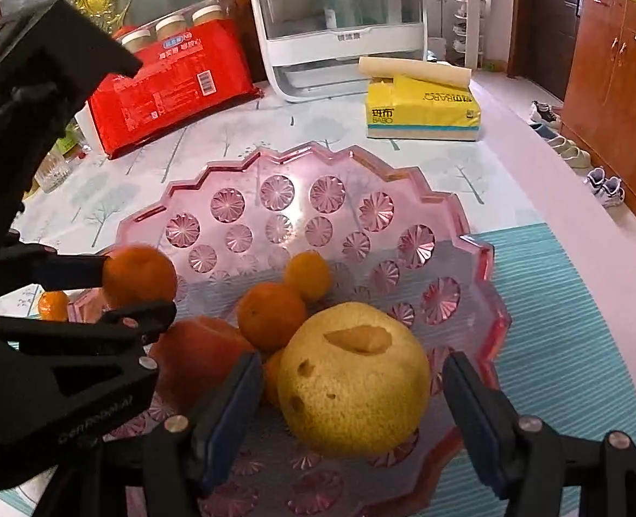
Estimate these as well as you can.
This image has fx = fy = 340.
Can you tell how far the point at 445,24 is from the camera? approx. 2.388 meters
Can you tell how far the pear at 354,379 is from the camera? approx. 0.112 meters
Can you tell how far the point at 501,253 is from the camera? approx. 0.244 meters
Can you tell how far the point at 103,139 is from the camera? approx. 0.473 meters
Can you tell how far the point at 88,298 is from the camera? approx. 0.200 meters
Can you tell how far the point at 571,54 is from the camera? approx. 1.621 meters
